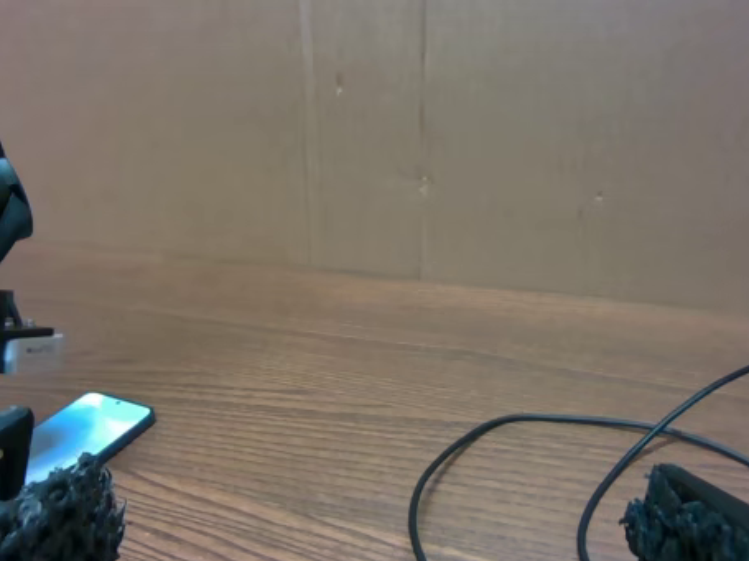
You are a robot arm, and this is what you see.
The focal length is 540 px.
Q1. Please estimate how far the phone @ 101,421 lies ahead of the gripper tips along its pointing axis. I need it in cm. No need to be exact. Number only.
A1. 25

Q2. Do you need to move left to be aligned with the phone @ 101,421? Return a boolean.
A2. True

